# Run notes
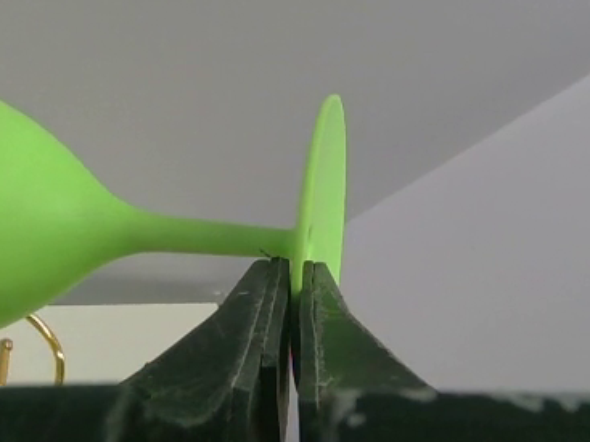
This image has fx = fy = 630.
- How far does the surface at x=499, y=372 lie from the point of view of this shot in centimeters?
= 91.0
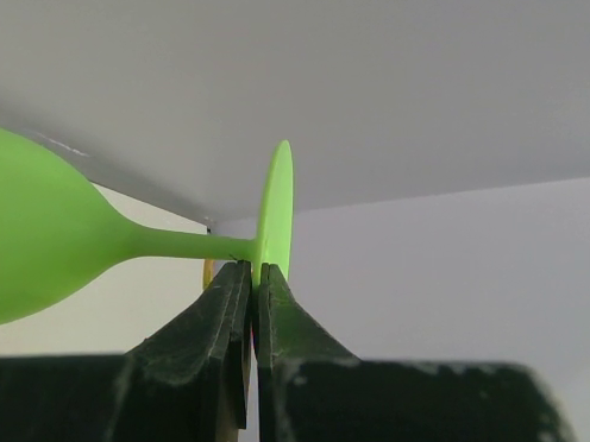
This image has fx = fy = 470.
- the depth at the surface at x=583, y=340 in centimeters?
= 87.0
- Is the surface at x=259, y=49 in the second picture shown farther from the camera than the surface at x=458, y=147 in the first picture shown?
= no
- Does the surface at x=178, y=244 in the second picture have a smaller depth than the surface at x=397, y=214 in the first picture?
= yes
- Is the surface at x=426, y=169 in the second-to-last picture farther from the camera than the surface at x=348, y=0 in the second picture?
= yes
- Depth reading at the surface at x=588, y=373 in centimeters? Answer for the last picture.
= 86.1
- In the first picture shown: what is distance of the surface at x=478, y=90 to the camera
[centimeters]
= 78.2
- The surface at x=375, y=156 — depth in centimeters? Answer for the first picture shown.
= 84.0
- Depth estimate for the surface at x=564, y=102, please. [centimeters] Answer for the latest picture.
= 56.6
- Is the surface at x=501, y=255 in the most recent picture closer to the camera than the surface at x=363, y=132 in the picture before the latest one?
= no
